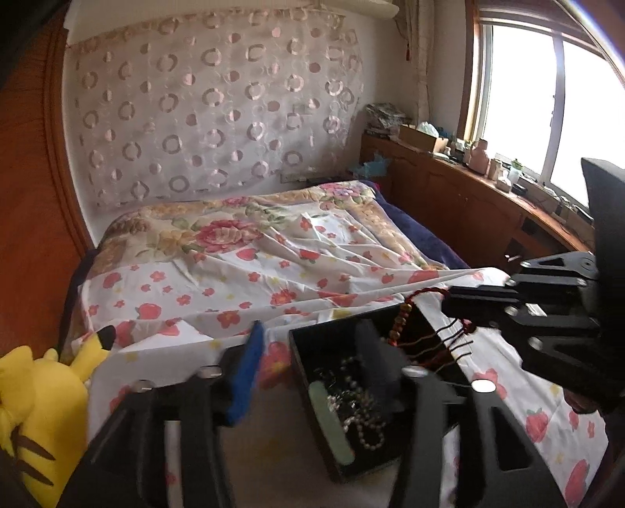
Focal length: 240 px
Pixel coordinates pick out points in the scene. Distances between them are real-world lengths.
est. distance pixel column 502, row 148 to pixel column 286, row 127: 1.71 metres
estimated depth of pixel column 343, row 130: 1.79 metres
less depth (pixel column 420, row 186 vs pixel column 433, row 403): pixel column 433, row 403
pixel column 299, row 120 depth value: 1.63 metres
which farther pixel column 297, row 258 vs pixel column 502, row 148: pixel column 502, row 148
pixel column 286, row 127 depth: 1.64 metres
